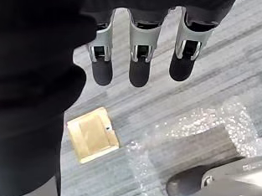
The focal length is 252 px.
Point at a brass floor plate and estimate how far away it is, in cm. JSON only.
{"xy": [90, 134], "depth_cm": 64.0}
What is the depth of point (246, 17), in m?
0.603
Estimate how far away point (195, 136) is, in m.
0.600
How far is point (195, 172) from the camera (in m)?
0.583
